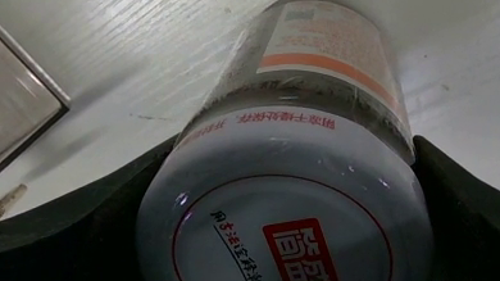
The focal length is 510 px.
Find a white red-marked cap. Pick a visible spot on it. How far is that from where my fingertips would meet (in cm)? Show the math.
Where the fingertips would meet: at (299, 145), depth: about 14.9 cm
White red-marked cap: at (286, 241), depth: about 9.8 cm
Forward = object depth - fingertip depth = 9.8 - 14.9 = -5.1 cm
Right of the fingertips: about 0.0 cm
Down from the fingertips: about 1.2 cm
Straight-line distance = sqrt(forward^2 + right^2 + down^2) = sqrt((-5.1)^2 + 0.0^2 + 1.2^2) = 5.2 cm
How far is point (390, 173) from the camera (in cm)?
9.5
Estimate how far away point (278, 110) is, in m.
0.098
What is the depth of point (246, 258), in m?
0.101
